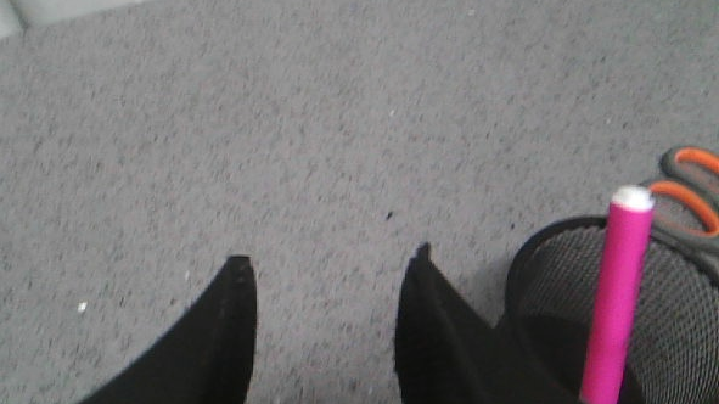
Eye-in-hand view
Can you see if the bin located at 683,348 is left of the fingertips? no
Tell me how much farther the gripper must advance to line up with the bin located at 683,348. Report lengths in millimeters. 108 millimeters
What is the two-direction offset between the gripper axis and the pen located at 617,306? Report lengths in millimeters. 116 millimeters to the right, 78 millimeters down
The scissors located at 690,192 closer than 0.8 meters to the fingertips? yes
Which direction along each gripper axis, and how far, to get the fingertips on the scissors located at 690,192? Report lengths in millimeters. 223 millimeters to the right, 94 millimeters down, 232 millimeters forward
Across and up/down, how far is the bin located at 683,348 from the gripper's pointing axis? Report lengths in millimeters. 151 millimeters to the right, 105 millimeters down
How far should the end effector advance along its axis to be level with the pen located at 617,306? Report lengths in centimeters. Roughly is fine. 10 centimeters
